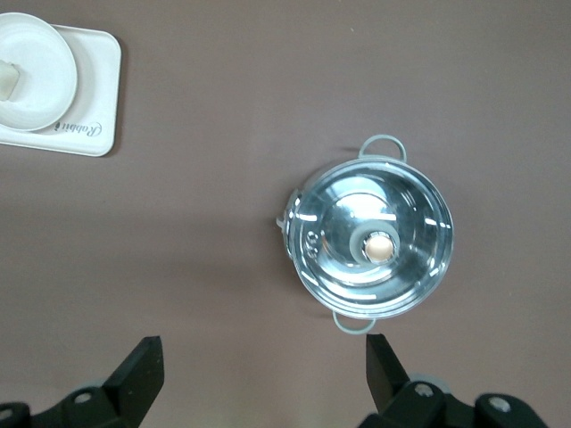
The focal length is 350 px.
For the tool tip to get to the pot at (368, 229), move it 124 millimetres to the right, 4 millimetres up and 310 millimetres forward.
